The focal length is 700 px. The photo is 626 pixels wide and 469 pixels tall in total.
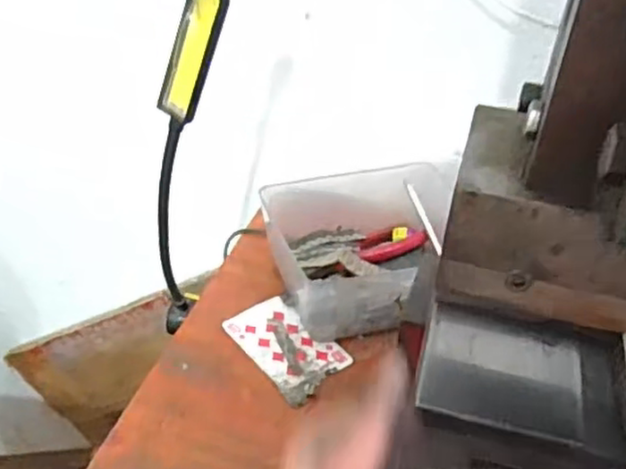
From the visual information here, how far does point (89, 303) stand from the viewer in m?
0.97

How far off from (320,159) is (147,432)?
329 millimetres

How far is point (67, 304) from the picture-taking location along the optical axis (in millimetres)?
962

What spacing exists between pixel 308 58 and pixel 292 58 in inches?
0.54

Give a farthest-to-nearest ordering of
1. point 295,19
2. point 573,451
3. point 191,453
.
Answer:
point 295,19
point 191,453
point 573,451

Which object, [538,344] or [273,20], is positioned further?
[273,20]

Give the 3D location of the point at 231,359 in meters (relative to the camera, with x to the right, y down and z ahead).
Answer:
(-0.058, 0.088, 0.490)

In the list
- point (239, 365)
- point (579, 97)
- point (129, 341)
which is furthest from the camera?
point (129, 341)

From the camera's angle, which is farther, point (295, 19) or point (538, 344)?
point (295, 19)

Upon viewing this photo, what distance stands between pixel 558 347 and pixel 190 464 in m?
0.22

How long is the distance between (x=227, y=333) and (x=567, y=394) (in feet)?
0.84

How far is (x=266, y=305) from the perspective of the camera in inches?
21.12

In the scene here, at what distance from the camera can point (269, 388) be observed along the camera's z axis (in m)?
0.47

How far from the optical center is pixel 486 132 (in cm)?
30.3

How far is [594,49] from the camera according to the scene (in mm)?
233

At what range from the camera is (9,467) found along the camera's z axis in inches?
36.19

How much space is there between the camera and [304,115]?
2.136ft

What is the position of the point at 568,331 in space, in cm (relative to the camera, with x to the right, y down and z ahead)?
(13.2, 5.0, 36.0)

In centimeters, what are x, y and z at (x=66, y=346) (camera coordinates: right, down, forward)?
(-32.3, 14.7, 91.3)

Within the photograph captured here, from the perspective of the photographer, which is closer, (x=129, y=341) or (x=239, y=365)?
(x=239, y=365)

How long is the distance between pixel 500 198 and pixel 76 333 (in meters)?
0.74

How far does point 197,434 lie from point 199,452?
0.044 feet

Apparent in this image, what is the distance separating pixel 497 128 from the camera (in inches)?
12.11
